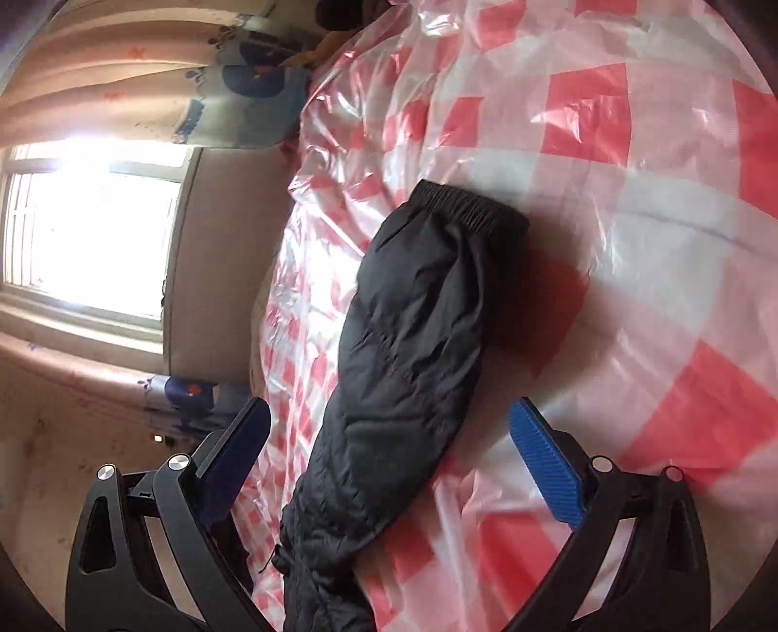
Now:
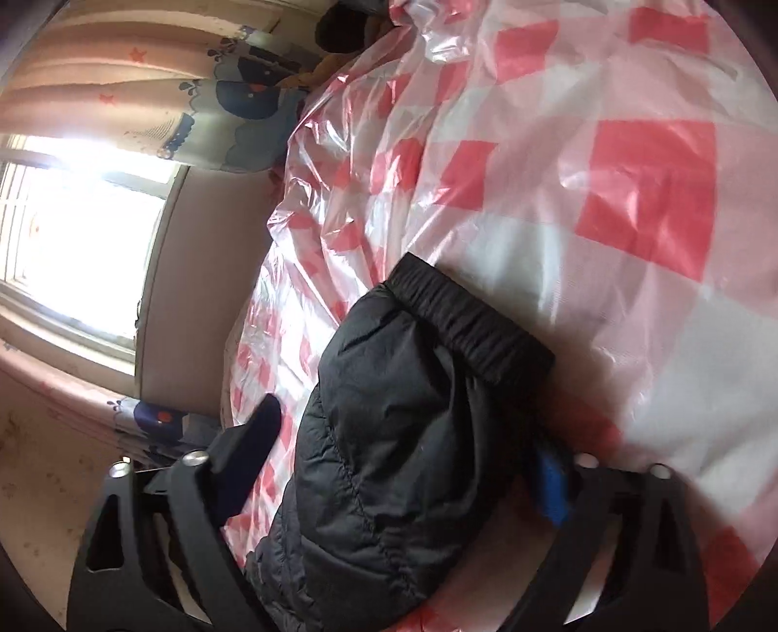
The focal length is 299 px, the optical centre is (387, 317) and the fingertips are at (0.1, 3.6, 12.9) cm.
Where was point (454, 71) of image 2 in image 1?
[447, 43]
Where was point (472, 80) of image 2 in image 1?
[463, 51]
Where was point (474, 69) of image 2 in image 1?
[464, 41]
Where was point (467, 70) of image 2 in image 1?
[458, 42]
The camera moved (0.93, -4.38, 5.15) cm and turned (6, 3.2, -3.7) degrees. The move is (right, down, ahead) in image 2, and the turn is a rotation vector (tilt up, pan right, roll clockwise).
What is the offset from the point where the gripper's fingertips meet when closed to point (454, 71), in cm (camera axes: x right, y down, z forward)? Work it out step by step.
In image 1: (447, 43)
Lens distortion: too large to triangulate
Estimated depth ≈ 19.2 cm
Right of the camera ≈ 5.9 cm
Down from the camera ≈ -21.8 cm
From the fingertips = (right, down, depth) - fingertips = (5.9, -21.8, 19.2) - (0.1, 3.6, 12.9) = (5.8, -25.4, 6.3) cm
Would closing now pinch that exact spot? no
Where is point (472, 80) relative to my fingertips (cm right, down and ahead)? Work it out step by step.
In image 1: (463, 51)
Lens distortion: too large to triangulate
Estimated depth ≈ 17.5 cm
Right of the camera ≈ 6.8 cm
Down from the camera ≈ -18.9 cm
From the fingertips = (right, down, depth) - fingertips = (6.8, -18.9, 17.5) - (0.1, 3.6, 12.9) = (6.7, -22.5, 4.6) cm
Would closing now pinch that exact spot? no
